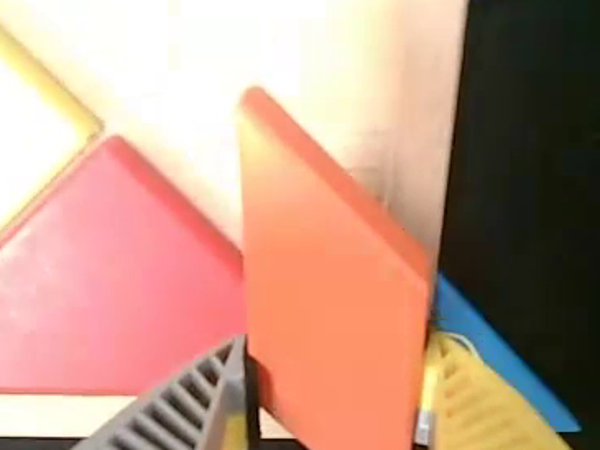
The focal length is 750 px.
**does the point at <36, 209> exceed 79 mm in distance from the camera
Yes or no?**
yes

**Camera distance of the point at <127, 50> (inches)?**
roughly 4.9 in

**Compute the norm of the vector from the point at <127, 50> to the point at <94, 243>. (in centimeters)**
roughly 3.4 cm

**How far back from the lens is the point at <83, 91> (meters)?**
roughly 0.127 m

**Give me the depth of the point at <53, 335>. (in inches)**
roughly 5.5 in

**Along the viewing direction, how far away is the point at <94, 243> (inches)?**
roughly 5.2 in

